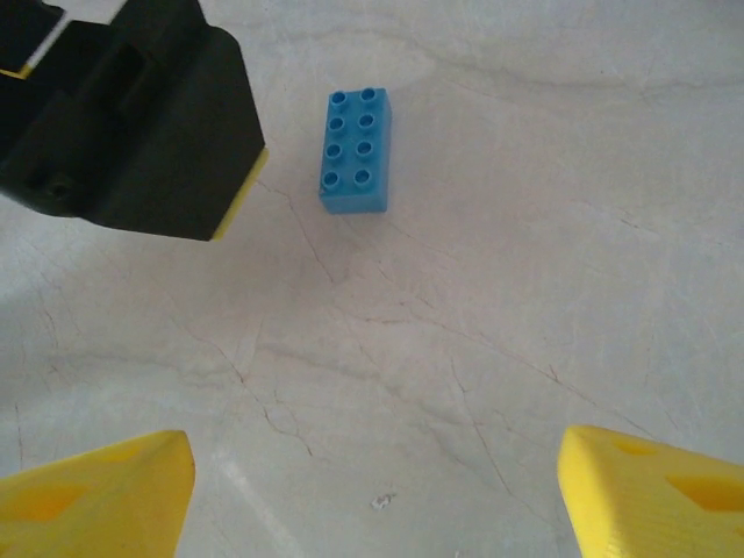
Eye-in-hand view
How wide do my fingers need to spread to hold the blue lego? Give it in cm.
3.3 cm.
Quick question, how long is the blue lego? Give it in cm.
6.7 cm.
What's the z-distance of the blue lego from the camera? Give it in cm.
23.5 cm.
